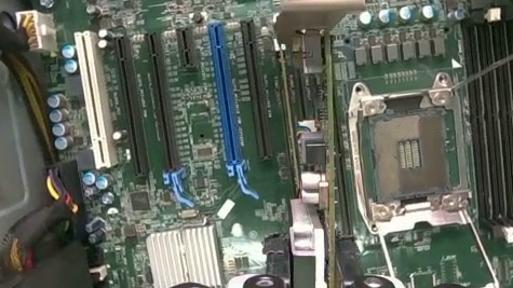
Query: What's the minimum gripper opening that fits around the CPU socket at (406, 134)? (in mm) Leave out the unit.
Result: 76
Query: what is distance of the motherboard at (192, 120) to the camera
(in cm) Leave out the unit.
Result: 27.8
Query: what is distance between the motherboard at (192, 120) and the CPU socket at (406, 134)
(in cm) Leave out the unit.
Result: 14.1
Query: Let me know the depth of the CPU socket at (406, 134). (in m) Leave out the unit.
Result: 0.282
